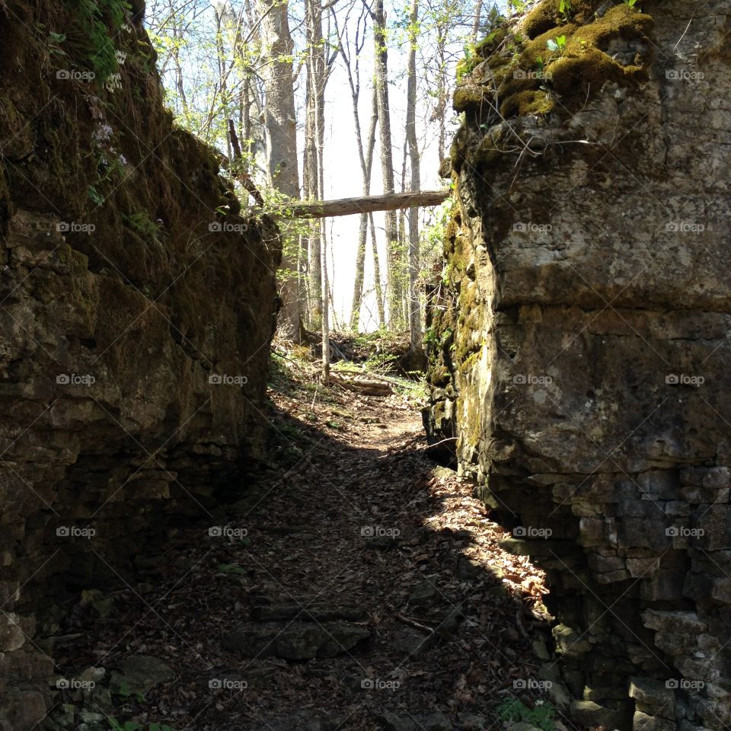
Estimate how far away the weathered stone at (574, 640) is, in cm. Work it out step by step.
Endpoints: (552, 629), (585, 653)
Real size: about 37.7 cm
Size in pixels = sqrt((585 - 552)^2 + (653 - 629)^2) = 41 px
Focal length: about 710 px
Depth = focal length * real size / size in pixels = 710 * 37.7 / 41 = 652.9 cm
